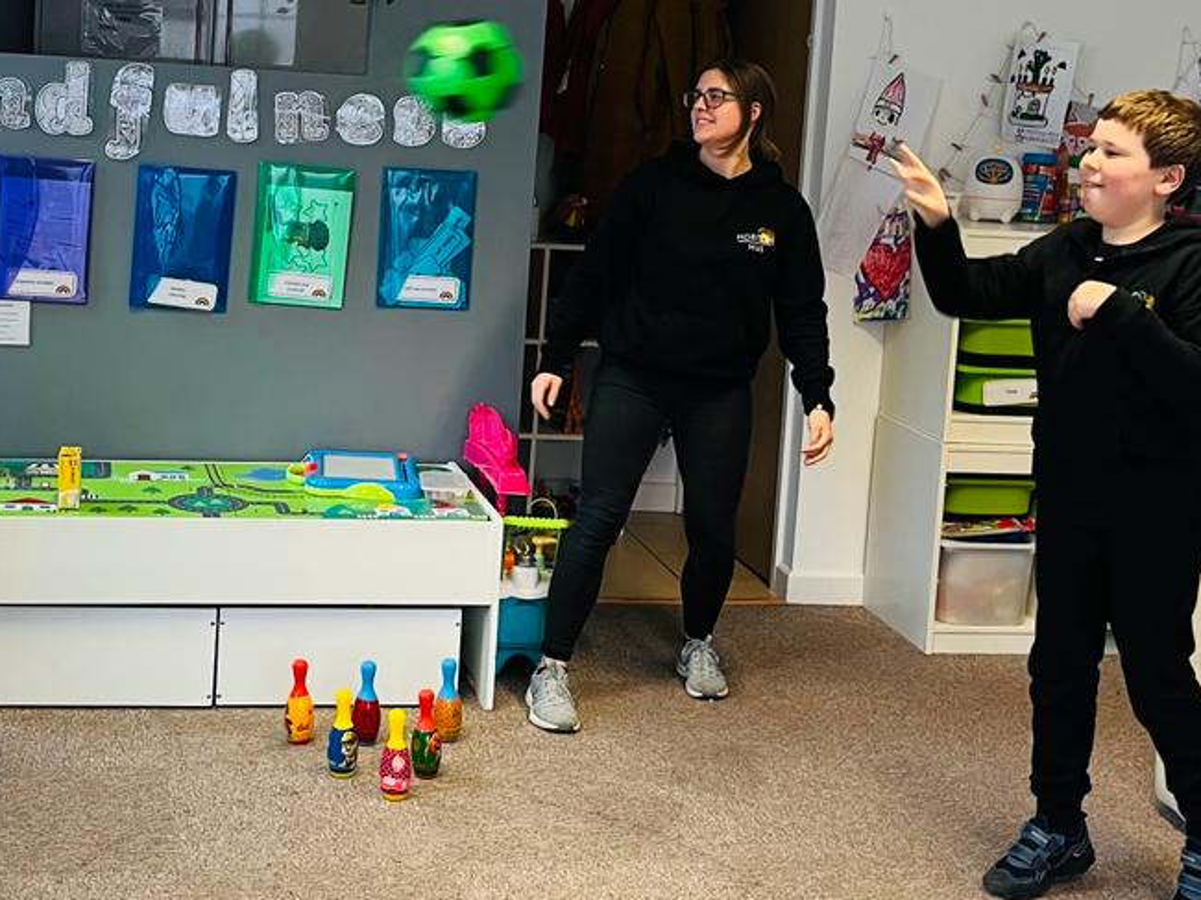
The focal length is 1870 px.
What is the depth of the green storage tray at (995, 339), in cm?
466.8
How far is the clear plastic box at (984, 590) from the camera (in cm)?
472.7
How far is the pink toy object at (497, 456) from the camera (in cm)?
441.0
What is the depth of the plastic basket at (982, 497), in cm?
471.9
